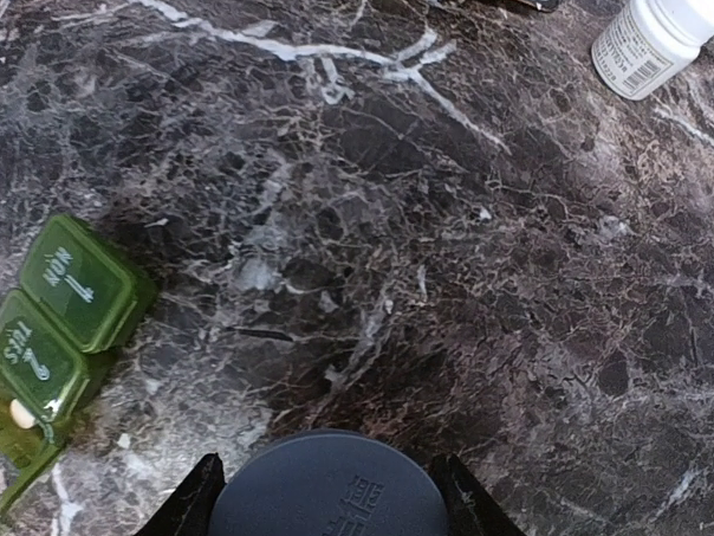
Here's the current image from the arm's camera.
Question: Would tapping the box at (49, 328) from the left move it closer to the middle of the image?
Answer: yes

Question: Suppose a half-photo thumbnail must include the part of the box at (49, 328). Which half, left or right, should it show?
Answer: left

